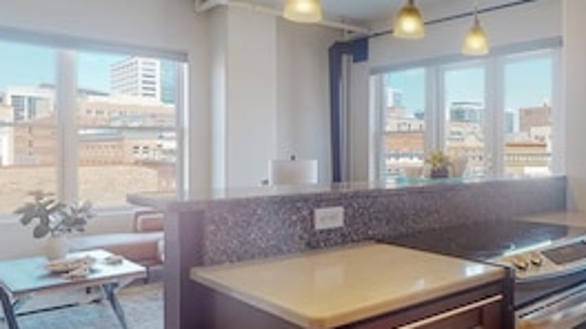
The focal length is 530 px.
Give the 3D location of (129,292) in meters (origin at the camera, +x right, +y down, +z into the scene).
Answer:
(-1.30, 1.13, 5.40)

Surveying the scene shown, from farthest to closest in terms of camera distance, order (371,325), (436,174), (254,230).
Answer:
(436,174) > (254,230) > (371,325)

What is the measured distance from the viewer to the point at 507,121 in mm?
5597

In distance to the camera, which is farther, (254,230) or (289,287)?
(254,230)

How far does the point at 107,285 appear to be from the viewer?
428 centimetres

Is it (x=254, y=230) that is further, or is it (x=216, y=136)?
(x=216, y=136)

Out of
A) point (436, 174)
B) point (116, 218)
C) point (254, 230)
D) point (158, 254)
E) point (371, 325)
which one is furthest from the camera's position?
point (116, 218)

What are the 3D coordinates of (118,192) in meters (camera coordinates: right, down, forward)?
(-1.74, 0.30, 6.72)

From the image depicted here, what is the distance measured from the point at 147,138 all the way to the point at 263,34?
1777 millimetres

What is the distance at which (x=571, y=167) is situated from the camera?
2.62 meters

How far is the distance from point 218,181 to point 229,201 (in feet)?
17.0

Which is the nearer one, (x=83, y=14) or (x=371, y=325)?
(x=371, y=325)

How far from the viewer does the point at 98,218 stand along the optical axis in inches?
255

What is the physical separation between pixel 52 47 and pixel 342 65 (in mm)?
3252

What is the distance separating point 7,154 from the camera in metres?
6.26

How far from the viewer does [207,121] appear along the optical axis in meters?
7.02

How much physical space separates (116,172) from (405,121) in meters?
3.38

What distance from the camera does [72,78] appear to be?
252 inches

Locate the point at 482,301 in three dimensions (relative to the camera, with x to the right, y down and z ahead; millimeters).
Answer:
(546, 397, 1439)

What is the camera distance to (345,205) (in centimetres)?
197

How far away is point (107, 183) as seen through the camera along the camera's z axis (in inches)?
262

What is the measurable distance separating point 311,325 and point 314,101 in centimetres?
657

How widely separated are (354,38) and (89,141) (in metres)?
3.36
